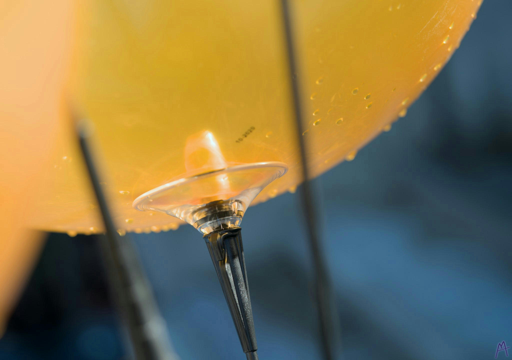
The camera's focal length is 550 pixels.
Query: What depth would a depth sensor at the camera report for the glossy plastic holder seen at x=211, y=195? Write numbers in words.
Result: Eighteen centimetres
